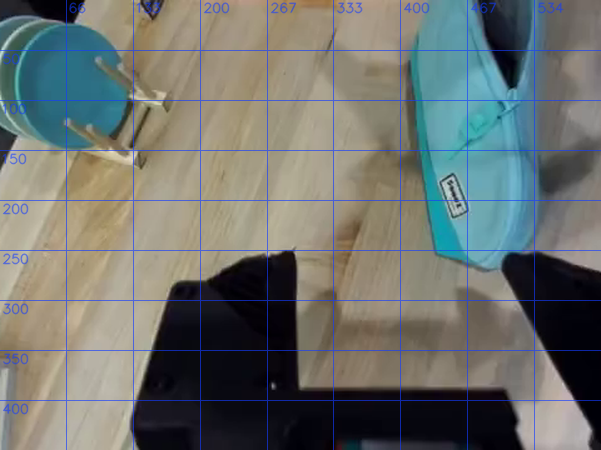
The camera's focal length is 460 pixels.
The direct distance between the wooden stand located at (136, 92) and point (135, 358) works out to 265mm.
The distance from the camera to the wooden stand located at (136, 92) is 470mm.
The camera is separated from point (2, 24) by 401mm.
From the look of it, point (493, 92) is 314mm from the camera.
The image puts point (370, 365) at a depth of 375mm.
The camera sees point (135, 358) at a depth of 420mm.
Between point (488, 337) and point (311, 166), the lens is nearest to point (488, 337).
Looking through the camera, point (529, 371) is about 350mm away.
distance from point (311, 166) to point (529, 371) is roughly 251mm
